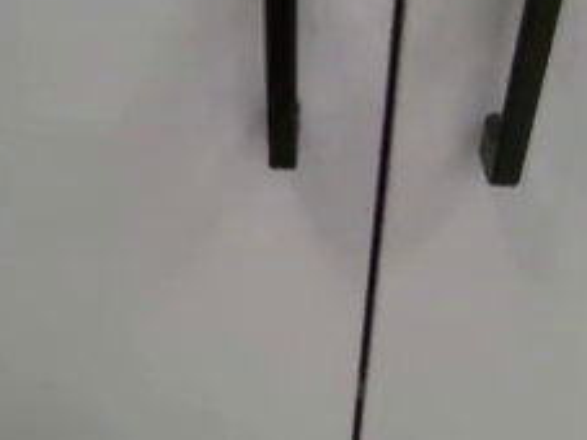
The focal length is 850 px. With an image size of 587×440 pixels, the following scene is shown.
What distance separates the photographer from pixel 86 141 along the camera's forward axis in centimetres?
30.6

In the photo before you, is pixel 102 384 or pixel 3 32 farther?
pixel 102 384

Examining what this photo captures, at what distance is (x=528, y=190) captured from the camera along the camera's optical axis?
1.017 ft

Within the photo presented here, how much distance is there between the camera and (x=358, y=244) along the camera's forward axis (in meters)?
0.334

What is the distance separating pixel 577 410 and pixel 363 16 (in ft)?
0.737

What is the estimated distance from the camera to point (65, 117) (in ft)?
0.981

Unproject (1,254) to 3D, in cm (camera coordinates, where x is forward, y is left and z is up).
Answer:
(34.8, 12.2, -1.4)

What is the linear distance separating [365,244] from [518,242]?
5.8 cm

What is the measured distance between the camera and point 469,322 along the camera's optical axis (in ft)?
1.177

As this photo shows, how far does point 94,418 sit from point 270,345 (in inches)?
4.24

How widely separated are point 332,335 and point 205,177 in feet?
0.325

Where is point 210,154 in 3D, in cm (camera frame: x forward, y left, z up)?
(30.6, 3.0, 2.4)

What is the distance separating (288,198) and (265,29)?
0.275ft

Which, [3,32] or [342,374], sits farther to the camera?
[342,374]

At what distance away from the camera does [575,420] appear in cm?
39.8

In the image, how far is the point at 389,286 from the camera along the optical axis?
348mm

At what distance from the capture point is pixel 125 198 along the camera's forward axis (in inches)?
12.72

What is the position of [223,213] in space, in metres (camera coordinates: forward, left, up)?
(0.325, 0.027, 0.003)

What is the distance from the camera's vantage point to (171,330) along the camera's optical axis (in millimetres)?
373

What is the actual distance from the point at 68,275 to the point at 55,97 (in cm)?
9.1
